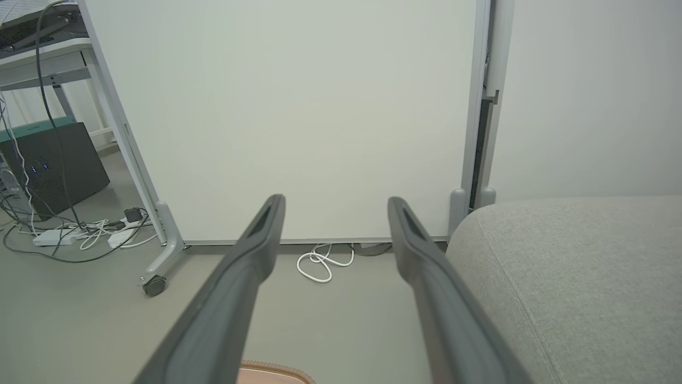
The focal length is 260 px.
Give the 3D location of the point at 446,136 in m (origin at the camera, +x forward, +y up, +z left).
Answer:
(0.673, 0.142, -0.280)

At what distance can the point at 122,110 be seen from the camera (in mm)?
745

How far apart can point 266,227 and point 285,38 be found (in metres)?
0.656

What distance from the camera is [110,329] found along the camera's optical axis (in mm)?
705

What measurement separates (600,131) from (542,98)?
18.1cm

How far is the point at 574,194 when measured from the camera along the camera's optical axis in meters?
0.694

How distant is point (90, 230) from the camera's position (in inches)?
47.28

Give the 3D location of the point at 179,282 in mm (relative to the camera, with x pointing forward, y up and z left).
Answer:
(856, -304, 531)

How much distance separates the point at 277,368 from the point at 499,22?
2.648 ft

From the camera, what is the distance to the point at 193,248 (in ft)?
3.373

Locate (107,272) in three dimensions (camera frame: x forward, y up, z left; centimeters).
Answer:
(94.0, -30.3, 86.2)

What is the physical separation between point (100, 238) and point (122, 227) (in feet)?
0.314

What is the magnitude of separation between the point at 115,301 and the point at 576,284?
1.131 metres

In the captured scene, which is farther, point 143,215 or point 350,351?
point 143,215

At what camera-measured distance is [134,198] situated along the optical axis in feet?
5.299

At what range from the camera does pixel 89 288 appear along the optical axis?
86.7 cm

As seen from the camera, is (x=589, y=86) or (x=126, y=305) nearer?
(x=589, y=86)

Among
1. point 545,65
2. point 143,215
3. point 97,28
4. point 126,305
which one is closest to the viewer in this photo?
point 545,65

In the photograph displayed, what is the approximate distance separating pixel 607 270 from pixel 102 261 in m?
1.454

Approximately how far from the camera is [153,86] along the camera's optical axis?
0.703m

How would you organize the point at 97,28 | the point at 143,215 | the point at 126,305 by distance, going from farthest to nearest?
the point at 143,215 > the point at 126,305 > the point at 97,28

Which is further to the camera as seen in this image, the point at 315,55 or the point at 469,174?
the point at 469,174

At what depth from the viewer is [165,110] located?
0.730 m
